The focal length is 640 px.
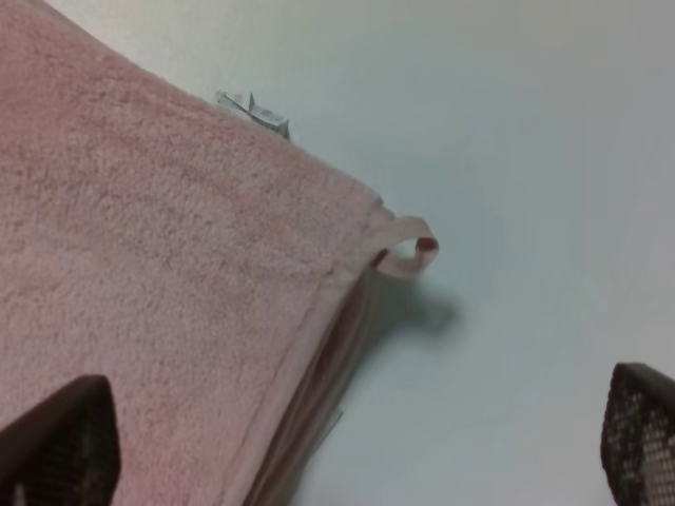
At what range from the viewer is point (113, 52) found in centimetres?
22.3

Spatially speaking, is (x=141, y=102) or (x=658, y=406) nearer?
(x=658, y=406)

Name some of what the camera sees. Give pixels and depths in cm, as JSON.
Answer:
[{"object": "loop tag", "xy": [406, 253], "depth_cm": 22.3}]

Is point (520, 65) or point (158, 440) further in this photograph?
point (520, 65)

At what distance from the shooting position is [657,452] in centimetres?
9.6

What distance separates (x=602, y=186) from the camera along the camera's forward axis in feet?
0.84

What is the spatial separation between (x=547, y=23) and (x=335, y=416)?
179 millimetres

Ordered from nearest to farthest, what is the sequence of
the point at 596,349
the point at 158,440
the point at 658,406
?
1. the point at 658,406
2. the point at 158,440
3. the point at 596,349

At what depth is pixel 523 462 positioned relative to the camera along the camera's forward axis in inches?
9.13

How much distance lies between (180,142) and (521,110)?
0.14m

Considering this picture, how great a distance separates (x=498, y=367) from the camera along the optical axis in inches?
9.39

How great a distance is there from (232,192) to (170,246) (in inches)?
1.11

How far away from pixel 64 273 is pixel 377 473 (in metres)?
0.13

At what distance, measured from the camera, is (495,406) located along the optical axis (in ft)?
0.77

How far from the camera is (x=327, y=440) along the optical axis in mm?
233

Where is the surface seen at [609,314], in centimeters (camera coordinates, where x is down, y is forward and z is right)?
(2.3, 24.4, 10.1)

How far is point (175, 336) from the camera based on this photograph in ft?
0.72

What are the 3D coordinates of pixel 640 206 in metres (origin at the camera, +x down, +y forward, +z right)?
(-0.019, 0.253, 0.117)
